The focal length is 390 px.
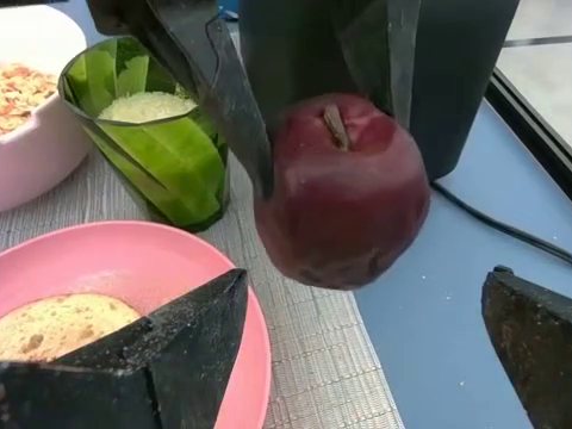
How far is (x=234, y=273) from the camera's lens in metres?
0.102

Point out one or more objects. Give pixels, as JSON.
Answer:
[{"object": "black cable", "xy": [561, 255]}]

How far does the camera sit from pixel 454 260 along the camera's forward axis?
0.275m

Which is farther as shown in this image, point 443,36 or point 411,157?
point 443,36

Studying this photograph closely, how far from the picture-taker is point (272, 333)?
0.786 ft

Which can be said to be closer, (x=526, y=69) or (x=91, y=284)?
(x=91, y=284)

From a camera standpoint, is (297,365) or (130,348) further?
(297,365)

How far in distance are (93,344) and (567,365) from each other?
85mm

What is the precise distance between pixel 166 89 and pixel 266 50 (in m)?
0.073

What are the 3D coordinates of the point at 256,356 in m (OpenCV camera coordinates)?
(-0.015, 0.074, 0.202)

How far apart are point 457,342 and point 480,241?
8.9 cm

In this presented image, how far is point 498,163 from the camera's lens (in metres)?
0.335

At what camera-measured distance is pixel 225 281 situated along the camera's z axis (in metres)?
0.096

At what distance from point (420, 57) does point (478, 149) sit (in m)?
0.182

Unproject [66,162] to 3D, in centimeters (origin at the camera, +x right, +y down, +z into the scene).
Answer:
(-14.8, -3.5, 27.4)

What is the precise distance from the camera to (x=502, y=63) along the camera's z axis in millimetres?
1886

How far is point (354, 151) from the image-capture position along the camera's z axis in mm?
118

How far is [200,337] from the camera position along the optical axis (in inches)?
3.02
